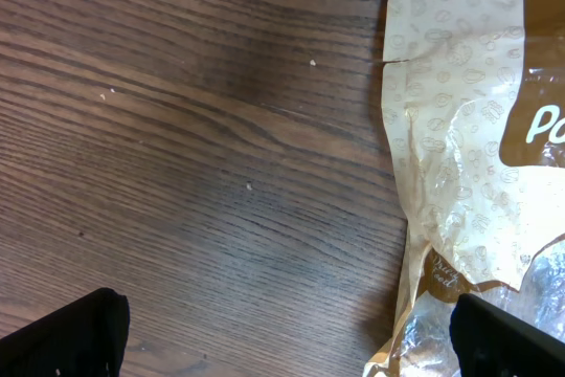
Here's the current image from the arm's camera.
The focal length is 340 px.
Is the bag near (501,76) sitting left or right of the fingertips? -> right
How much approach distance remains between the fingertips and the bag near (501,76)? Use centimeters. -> about 4.5 cm
